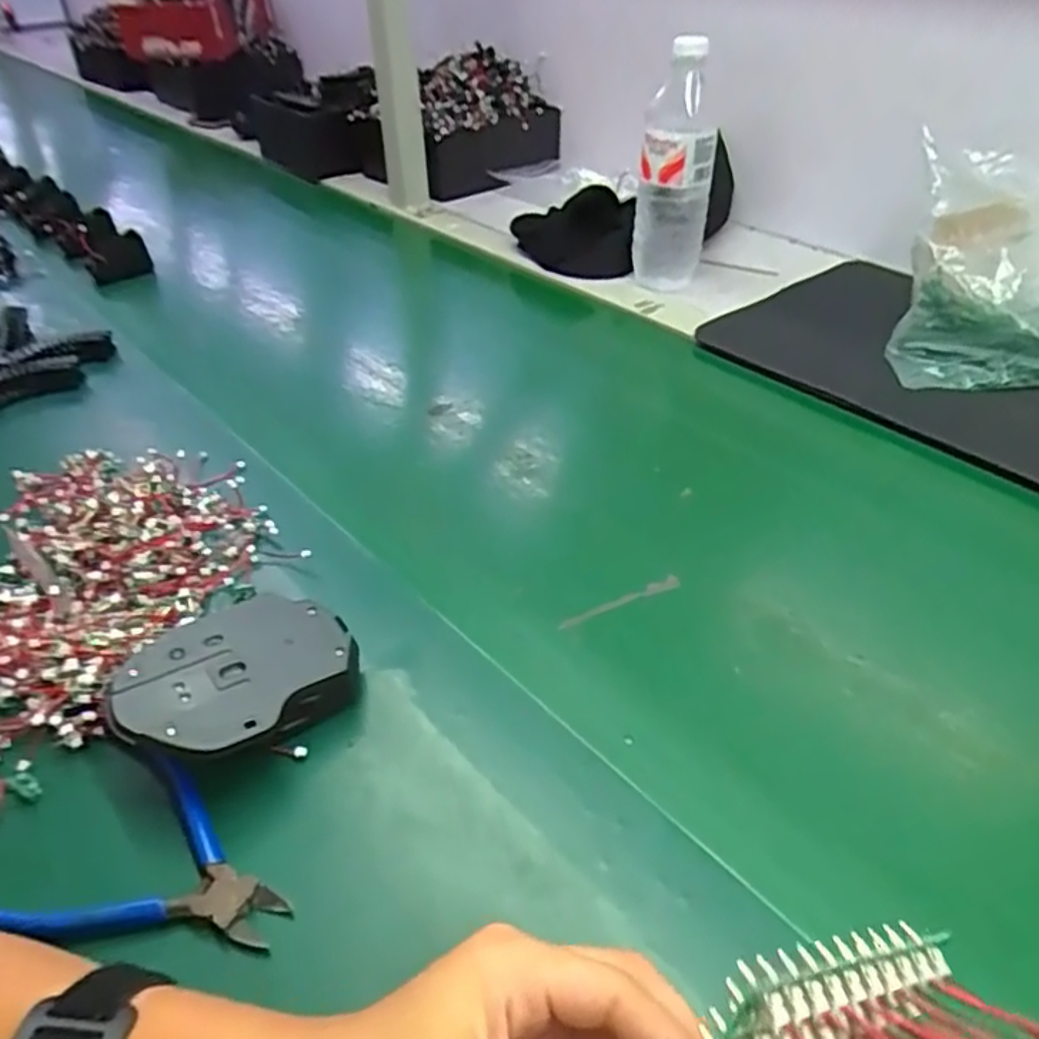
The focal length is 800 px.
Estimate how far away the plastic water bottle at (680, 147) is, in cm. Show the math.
Endpoints: (695, 35), (661, 292)
True size ≈ 25.7 cm
Size in the image = √((695 − 661)² + (292 − 35)²) = 259 px
Depth = focal length × true size ÷ size in the image = 800 × 25.7 ÷ 259 = 79.4 cm
